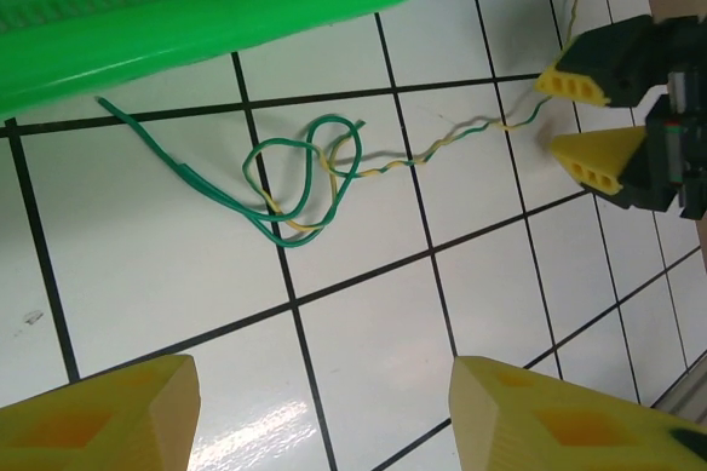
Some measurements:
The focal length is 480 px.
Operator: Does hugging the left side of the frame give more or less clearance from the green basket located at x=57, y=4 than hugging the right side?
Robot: Less
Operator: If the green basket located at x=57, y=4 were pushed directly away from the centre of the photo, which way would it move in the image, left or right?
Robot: Left
